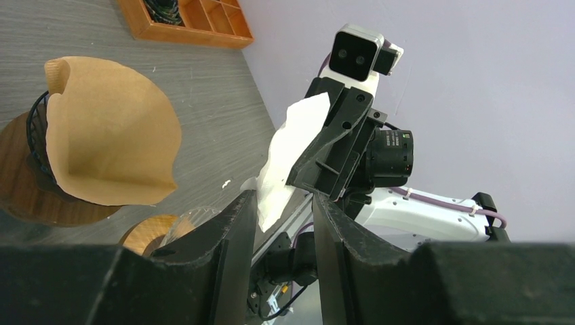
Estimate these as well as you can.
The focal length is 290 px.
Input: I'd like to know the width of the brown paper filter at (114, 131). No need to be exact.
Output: 9 centimeters
